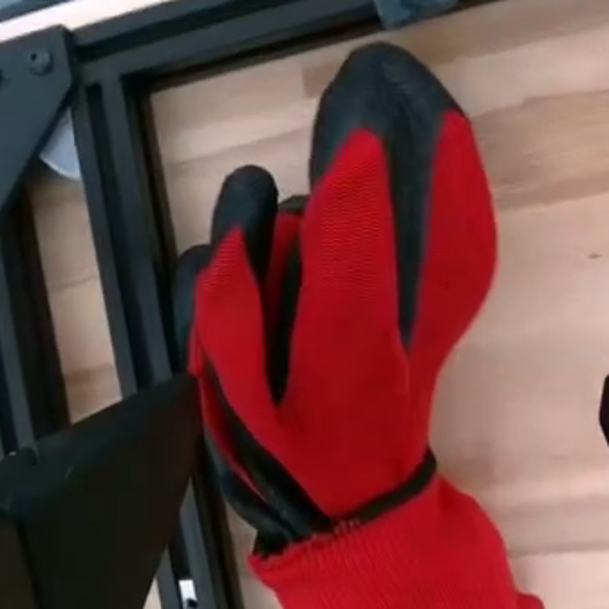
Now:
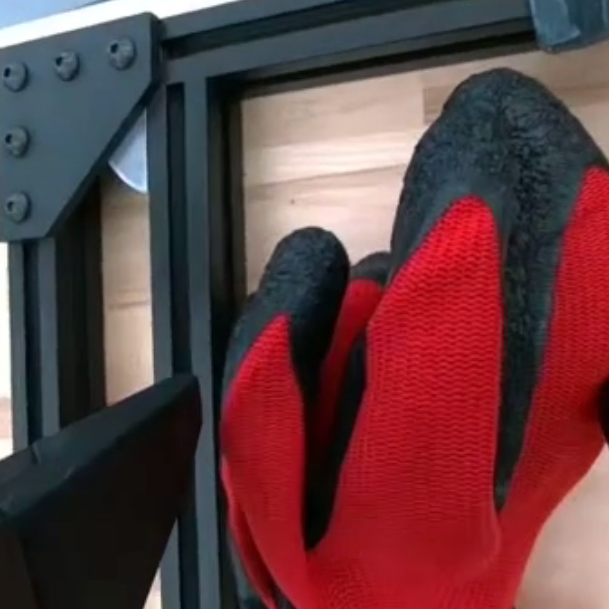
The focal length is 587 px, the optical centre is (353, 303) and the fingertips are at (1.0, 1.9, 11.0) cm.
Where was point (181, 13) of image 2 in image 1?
[88, 23]
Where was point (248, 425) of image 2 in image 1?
[219, 318]
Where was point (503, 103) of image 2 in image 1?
[381, 66]
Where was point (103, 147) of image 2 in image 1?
[36, 142]
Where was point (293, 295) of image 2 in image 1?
[242, 214]
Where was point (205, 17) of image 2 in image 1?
[110, 25]
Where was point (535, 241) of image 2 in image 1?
[414, 165]
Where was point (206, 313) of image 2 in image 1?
[150, 275]
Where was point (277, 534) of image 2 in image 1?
[249, 395]
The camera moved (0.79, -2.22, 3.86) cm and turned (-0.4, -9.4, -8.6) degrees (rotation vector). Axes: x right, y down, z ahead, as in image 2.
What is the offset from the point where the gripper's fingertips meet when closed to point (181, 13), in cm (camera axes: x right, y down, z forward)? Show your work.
In image 1: (88, 23)
Lens distortion: small
Corrected for the turn = (88, 23) rotated by (0.4, 9.4, 8.6) degrees = (238, 5)
Disparity in x = 238 - 181 = 57 px
Pixels from centre = 238 - 353 = -115 px
Depth = (focal length × move right - pixels from centre × move ahead) / disparity = (587 × 0.79 - (-115) × 3.86) / 57 = (463.73 - (-443.9)) / 57 = 907.63 / 57 = 15.9 cm
Right of the camera = (x - centre x) × depth / focal length = (181 - 353) × 15.9 / 587 = -4.7 cm
Down from the camera = (y - centre y) × depth / focal length = (13 - 303) × 15.9 / 587 = -7.9 cm
Offset = (right, down, depth) - fingertips = (-4.7, -7.9, 15.9) - (1.0, 1.9, 11.0) = (-5.7, -9.8, 4.9) cm
Between the fingers? no
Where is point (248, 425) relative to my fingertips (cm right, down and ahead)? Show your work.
In image 1: (219, 318)
Lens distortion: small
Corrected for the turn = (219, 318) rotated by (0.4, 9.4, 8.6) degrees = (317, 301)
Disparity in y = 301 - 425 = -124 px
Pixels from centre = 301 - 303 = -2 px
Depth = (focal length × move down - pixels from centre × move ahead) / disparity = (587 × (-2.22) - (-2) × 3.86) / (-124) = (-1303.14 - (-7.72)) / (-124) = -1295.42 / (-124) = 10.4 cm
Right of the camera = (x - centre x) × depth / focal length = (248 - 353) × 10.4 / 587 = -1.9 cm
Down from the camera = (y - centre y) × depth / focal length = (425 - 303) × 10.4 / 587 = 2.2 cm
Offset = (right, down, depth) - fingertips = (-1.9, 2.2, 10.4) - (1.0, 1.9, 11.0) = (-2.9, 0.3, -0.6) cm
Between the fingers? maybe
